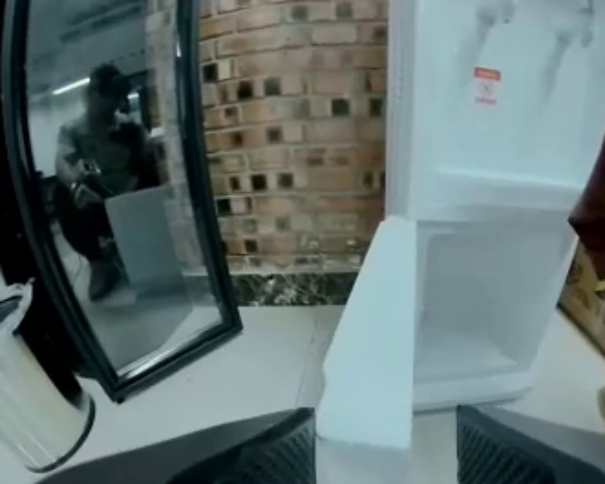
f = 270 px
Input: Please tell me the depth of pixel (505,340) as seen from the camera. [centimetres] Reply in plain English.
Output: In this image, the depth of pixel (505,340) is roughly 40.2 cm.
Input: Estimate how far from the lens pixel (229,256) is. [centimetres] Reply in plain English.
Output: In camera coordinates, pixel (229,256) has a depth of 87.6 cm.
Input: distance from camera to pixel (379,152) (centimetres)? Reply in plain English.
Output: The estimated depth of pixel (379,152) from the camera is 67.2 cm.
Input: Is the gap between the camera and pixel (256,125) smaller than 33 cm? Return a boolean.
Output: false
